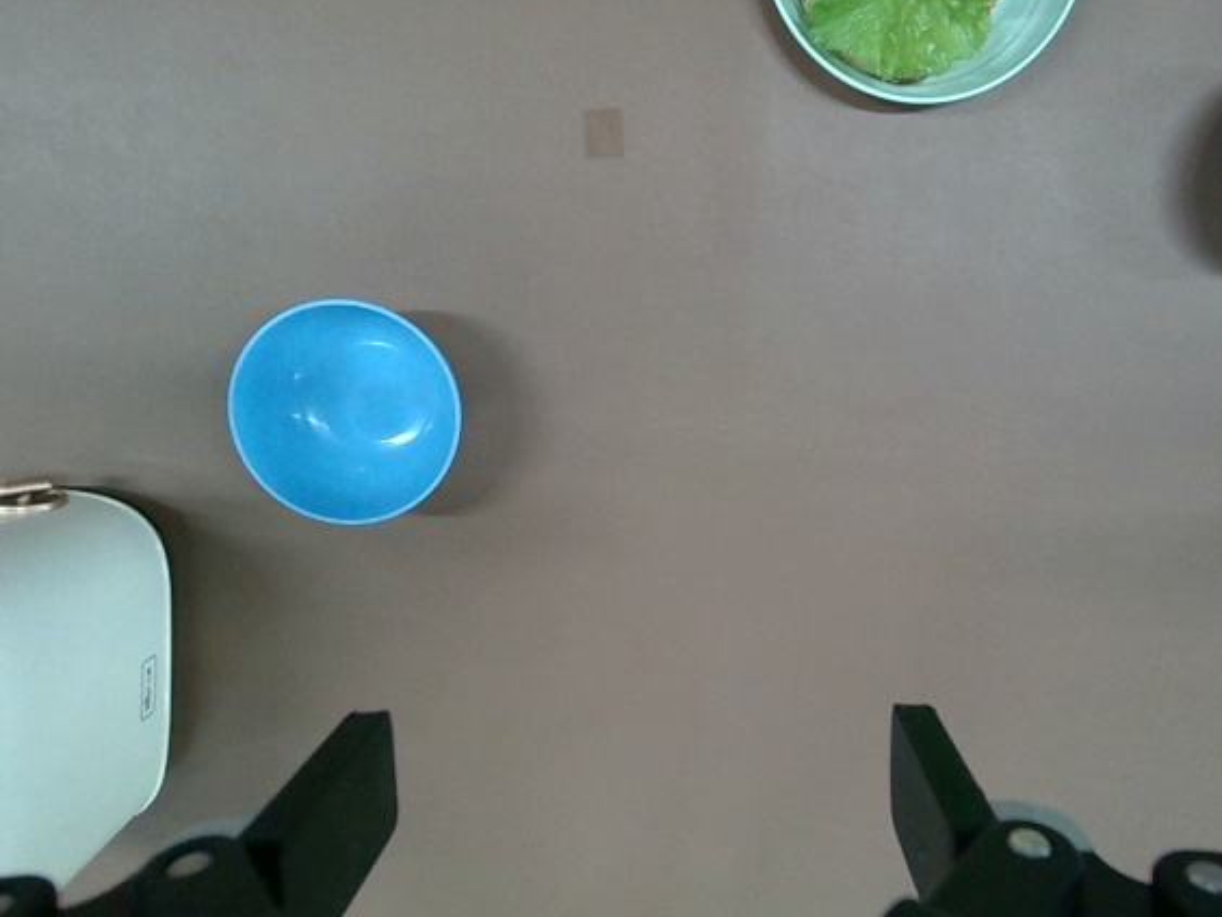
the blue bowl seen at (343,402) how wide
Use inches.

5.3 in

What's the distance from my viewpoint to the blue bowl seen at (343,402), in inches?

21.0 in

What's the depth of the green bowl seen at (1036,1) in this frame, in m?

0.507 m

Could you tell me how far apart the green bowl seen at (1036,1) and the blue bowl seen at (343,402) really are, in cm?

49.8 cm

